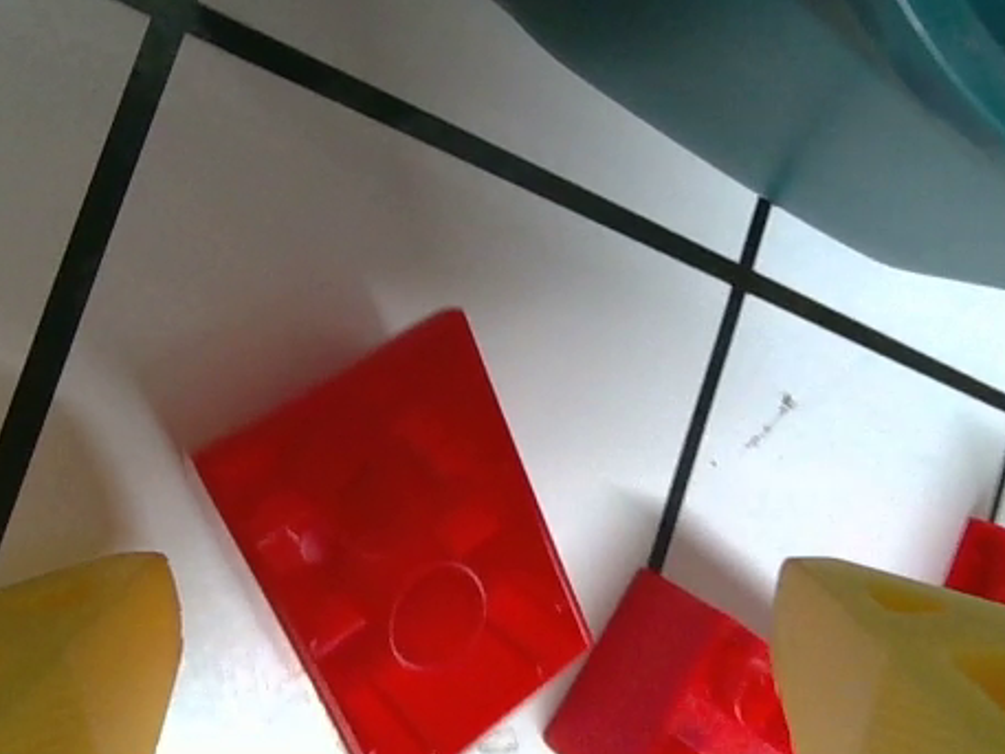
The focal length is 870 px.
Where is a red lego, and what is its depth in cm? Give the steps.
Position in the image: (381, 513)
Opposite edges: (284, 629), (532, 497)
Size in the image = √((532 − 284)² + (629 − 497)²) = 281 px
Real size ≈ 3.1 cm
Depth = focal length × real size ÷ size in the image = 870 × 3.1 ÷ 281 = 9.6 cm
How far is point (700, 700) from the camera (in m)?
0.125
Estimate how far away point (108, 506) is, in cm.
10.0
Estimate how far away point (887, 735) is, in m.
0.071
